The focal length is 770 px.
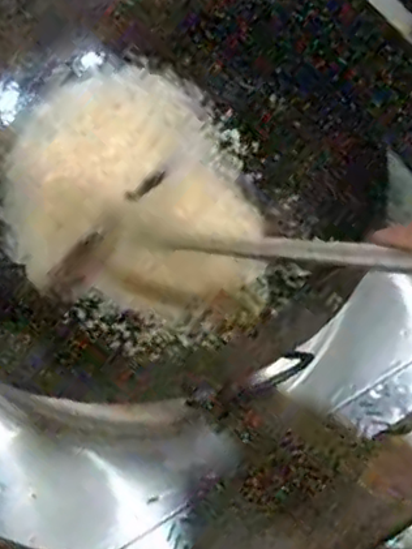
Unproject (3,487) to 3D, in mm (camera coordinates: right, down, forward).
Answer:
(-276, 289, 1041)

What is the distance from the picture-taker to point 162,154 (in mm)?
839

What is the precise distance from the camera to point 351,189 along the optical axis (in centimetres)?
82.1

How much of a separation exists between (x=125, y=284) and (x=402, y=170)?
323 millimetres

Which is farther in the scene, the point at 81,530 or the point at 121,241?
the point at 81,530

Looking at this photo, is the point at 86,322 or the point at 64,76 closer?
the point at 86,322

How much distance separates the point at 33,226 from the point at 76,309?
0.103 m

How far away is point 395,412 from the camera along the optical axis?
0.807 meters

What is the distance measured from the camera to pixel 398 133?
83.3 centimetres

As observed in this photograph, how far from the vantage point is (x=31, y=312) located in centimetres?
75.5

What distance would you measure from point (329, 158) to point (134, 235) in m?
0.226

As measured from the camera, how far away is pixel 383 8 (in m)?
0.923

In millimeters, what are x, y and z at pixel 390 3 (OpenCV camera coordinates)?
(219, -322, 917)

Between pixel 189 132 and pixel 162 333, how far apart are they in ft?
0.787

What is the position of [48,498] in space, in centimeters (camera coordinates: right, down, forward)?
(-21.9, 31.2, 106.6)

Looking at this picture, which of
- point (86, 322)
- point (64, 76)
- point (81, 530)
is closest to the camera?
point (86, 322)

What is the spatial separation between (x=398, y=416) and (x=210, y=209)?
0.294 metres

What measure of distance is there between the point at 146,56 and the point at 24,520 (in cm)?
63.9

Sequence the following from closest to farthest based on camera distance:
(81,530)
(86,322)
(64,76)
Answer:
(86,322)
(64,76)
(81,530)

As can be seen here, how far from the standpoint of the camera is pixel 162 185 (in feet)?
2.738

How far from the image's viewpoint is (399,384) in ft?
2.690

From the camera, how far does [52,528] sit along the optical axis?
105.9 centimetres
